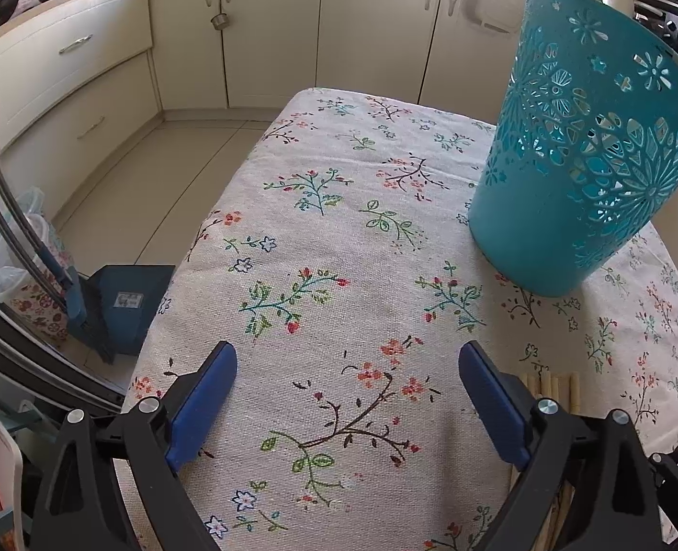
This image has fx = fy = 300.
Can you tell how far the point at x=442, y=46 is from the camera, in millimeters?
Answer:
680 millimeters
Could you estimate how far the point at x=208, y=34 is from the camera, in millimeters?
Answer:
723 millimeters
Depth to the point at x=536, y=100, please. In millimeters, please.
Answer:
91 millimeters
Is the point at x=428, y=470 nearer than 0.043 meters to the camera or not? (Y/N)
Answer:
N
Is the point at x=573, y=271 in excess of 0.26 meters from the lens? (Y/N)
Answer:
N
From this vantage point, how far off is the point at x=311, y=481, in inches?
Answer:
3.6 inches
